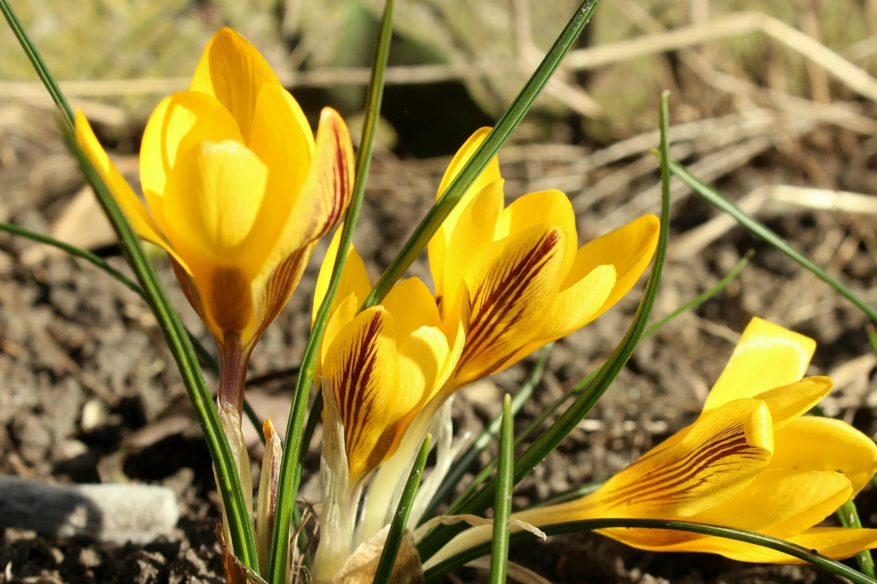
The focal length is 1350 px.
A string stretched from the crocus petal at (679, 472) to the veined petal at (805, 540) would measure 2 cm.
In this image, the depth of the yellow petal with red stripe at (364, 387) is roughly 20 cm.
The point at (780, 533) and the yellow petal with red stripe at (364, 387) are 7 cm apart.
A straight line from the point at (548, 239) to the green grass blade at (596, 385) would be 3 cm long.
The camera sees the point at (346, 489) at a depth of 22 cm.
